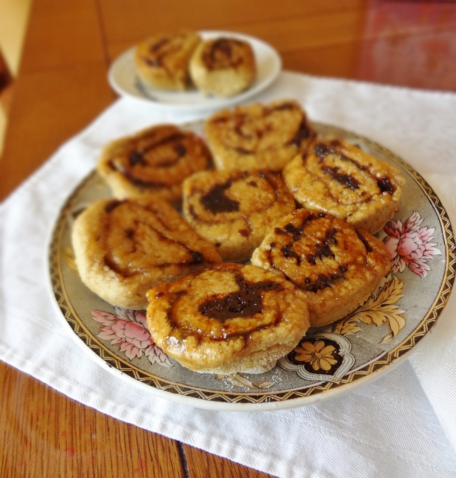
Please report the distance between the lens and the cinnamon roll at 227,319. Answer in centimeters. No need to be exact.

Roughly 36 centimeters.

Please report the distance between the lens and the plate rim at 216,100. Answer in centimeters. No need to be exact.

Roughly 61 centimeters.

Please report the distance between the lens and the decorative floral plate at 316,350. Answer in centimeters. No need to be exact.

Roughly 37 centimeters.

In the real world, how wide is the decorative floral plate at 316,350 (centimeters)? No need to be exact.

Roughly 22 centimeters.

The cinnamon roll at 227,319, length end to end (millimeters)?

Roughly 88 millimeters.

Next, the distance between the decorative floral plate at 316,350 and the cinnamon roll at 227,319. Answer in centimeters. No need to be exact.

Roughly 5 centimeters.

